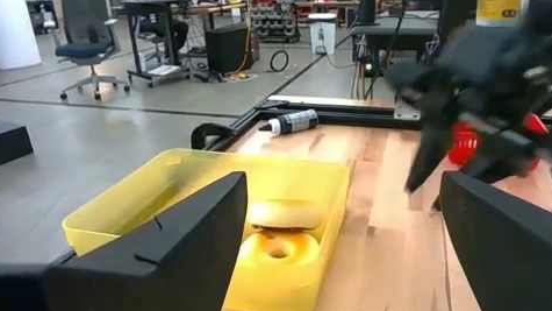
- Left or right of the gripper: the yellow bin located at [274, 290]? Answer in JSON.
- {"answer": "left"}
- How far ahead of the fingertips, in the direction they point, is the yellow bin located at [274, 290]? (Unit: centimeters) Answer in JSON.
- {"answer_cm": 14.8}
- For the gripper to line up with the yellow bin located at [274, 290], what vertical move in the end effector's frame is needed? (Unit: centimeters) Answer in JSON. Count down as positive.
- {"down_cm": 18.5}
